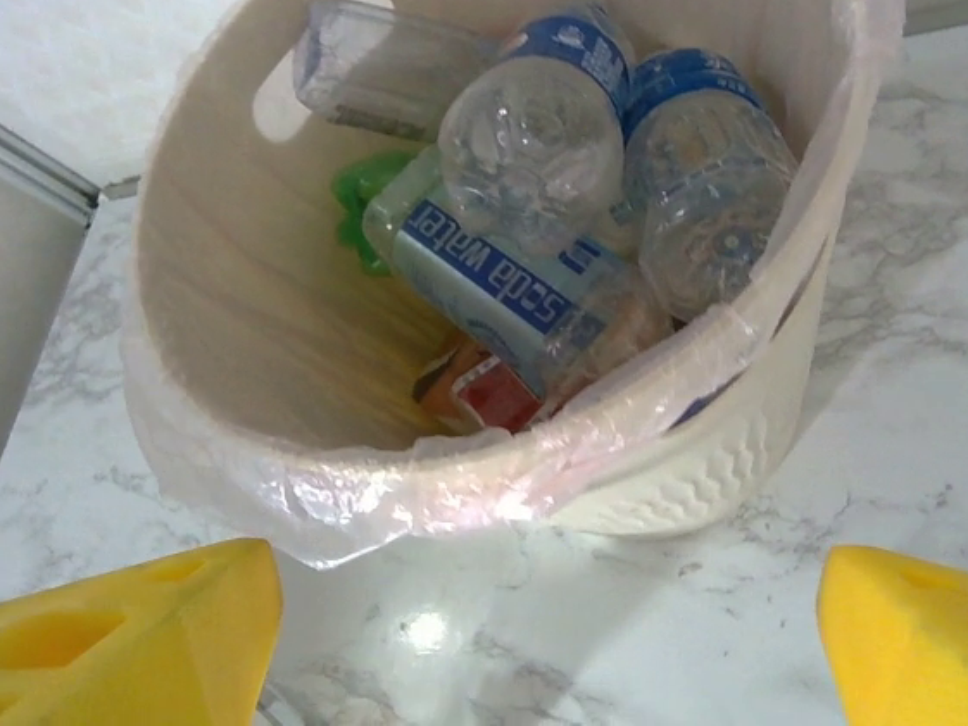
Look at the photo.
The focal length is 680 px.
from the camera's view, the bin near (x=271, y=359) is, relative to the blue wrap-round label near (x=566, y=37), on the left.
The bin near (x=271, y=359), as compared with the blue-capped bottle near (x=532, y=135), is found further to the left in the image.
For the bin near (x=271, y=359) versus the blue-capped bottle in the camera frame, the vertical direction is down.
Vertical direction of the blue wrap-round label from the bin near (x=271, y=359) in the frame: up
